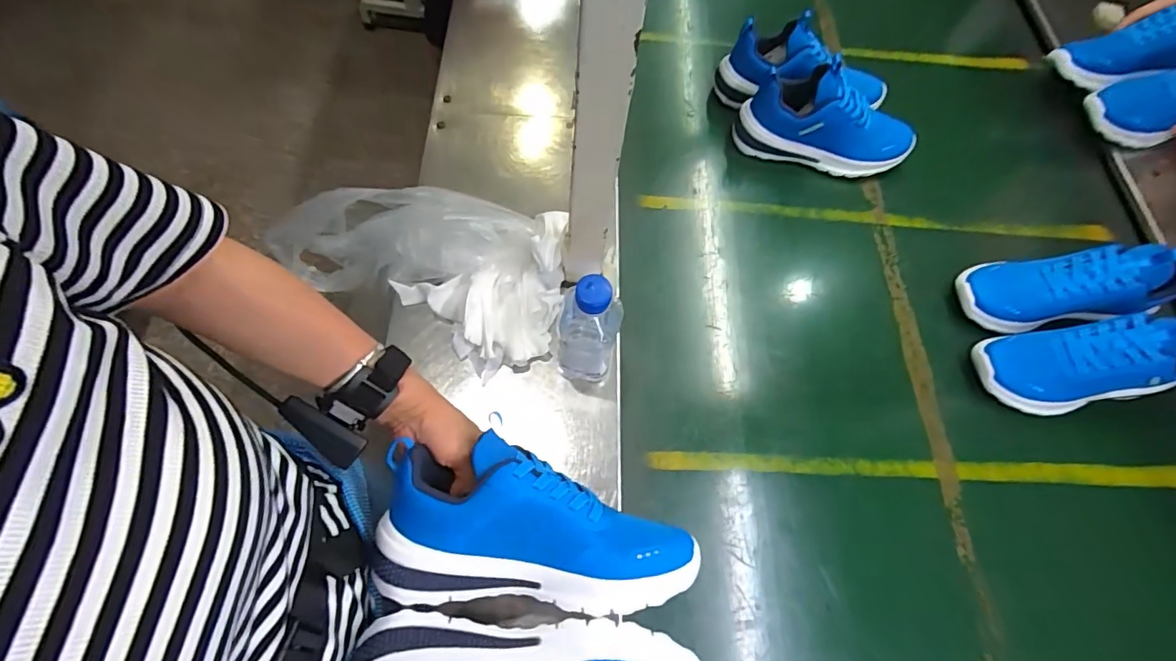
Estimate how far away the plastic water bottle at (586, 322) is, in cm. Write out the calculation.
Endpoints: (600, 274), (575, 380)
Actual size ≈ 11.1 cm
Apparent size = √((600 − 575)² + (380 − 274)²) = 109 px
Focal length ≈ 500 px
Distance from the camera = focal length × actual size ÷ apparent size = 500 × 11.1 ÷ 109 = 50.9 cm
